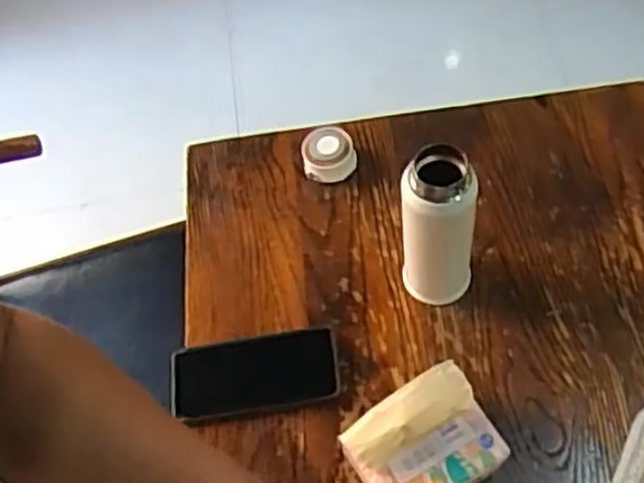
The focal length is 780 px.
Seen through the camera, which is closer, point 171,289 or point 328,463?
point 328,463

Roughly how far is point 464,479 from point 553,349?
17.5 centimetres

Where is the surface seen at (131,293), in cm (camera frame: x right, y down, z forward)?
(-27.4, 7.4, 113.6)

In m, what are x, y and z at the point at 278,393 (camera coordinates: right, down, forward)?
(-0.041, 0.146, 0.753)

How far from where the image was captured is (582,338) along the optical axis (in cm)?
75.6

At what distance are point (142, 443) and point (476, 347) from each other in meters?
0.405

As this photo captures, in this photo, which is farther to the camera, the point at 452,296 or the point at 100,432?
the point at 452,296

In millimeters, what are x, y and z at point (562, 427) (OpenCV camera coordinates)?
(224, 174, 714)

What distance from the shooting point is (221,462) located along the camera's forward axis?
44.8cm

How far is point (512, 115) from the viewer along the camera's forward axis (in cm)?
88.7

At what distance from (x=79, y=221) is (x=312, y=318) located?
1.260m

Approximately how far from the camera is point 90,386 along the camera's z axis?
0.460m

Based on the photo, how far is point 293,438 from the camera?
739 mm

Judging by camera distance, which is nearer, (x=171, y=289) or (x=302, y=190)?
(x=302, y=190)

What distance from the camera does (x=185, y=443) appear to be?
0.454 metres

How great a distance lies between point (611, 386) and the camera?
729 millimetres

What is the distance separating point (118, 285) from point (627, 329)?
71.6 centimetres

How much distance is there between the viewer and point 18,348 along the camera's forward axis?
0.460 m

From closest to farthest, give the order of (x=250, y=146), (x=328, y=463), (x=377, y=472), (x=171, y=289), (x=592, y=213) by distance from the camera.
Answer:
1. (x=377, y=472)
2. (x=328, y=463)
3. (x=592, y=213)
4. (x=250, y=146)
5. (x=171, y=289)

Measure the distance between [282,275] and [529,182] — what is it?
0.955 ft

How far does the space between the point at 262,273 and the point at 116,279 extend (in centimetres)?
39.9

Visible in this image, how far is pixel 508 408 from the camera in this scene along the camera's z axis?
732 millimetres

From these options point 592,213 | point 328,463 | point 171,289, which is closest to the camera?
point 328,463
